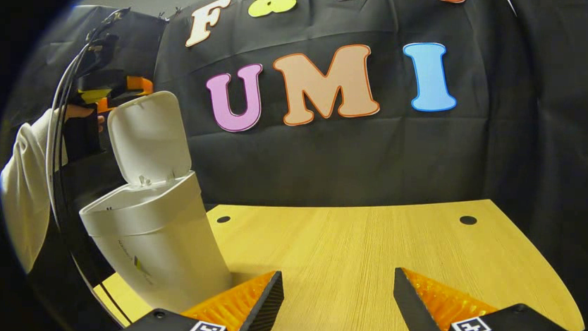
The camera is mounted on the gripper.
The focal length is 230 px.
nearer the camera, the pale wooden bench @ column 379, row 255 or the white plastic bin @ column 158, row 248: the white plastic bin
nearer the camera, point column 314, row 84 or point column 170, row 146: point column 170, row 146
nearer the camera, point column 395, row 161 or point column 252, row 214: point column 395, row 161
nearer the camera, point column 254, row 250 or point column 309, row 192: point column 254, row 250
